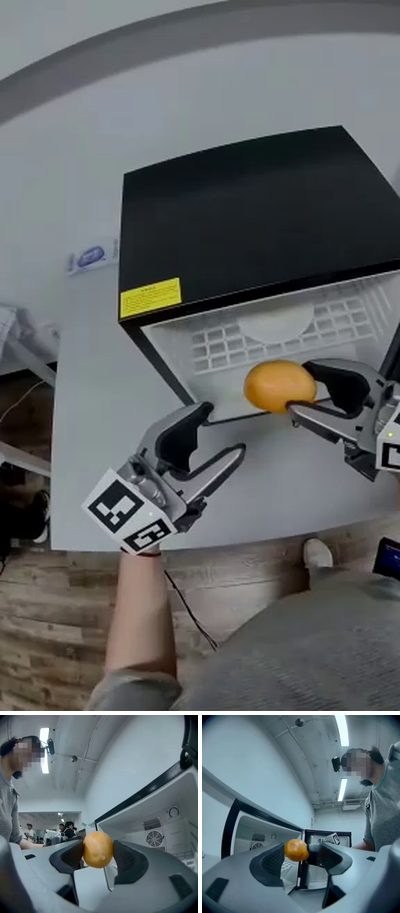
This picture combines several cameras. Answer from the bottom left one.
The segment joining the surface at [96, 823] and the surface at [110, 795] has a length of 3.1 ft.
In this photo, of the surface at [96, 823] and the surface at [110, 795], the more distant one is the surface at [110, 795].
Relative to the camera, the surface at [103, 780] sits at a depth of 4.3 ft.
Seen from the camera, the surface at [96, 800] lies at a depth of 5.5 ft.
